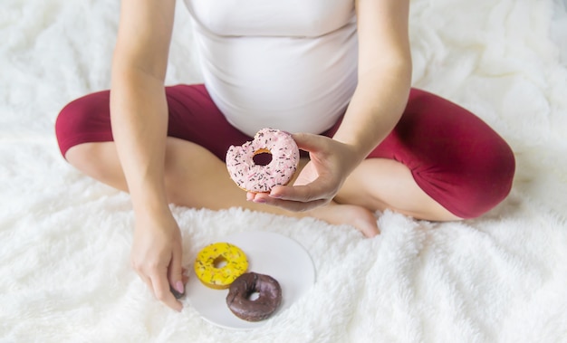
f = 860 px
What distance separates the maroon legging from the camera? 4.5 feet
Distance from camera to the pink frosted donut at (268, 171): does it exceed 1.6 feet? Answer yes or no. Yes
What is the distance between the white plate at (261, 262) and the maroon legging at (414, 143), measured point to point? 1.0 feet
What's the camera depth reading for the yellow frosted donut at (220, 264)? 4.5 feet
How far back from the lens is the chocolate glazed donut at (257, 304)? 4.1 feet
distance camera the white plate 4.5 feet
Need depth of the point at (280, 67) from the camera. 4.5 feet
